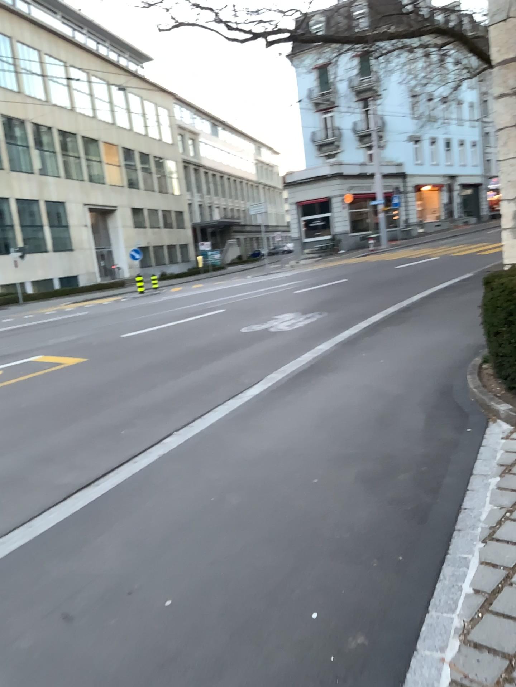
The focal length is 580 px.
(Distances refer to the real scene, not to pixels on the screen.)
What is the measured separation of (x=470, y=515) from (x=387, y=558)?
0.54 m

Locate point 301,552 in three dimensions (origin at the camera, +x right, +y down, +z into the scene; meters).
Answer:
(0.21, 1.04, 2.76)

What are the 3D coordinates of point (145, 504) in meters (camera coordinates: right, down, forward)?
(-0.71, 1.08, 3.67)

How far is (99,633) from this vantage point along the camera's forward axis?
7.87ft

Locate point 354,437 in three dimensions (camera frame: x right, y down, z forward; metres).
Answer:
(0.71, 0.74, 4.17)

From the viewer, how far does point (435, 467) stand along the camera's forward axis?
3434 mm

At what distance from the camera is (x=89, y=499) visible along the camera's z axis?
398 centimetres

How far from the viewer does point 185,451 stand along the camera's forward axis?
15.0ft

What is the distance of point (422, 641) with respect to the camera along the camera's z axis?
2.05m

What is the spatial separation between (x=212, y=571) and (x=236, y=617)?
0.40 metres

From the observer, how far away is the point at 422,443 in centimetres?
385

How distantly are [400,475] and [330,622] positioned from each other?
135cm

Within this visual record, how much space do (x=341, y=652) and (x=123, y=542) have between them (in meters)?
1.55

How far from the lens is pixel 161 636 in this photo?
7.61ft

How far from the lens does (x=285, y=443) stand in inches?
170

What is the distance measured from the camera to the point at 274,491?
350 cm
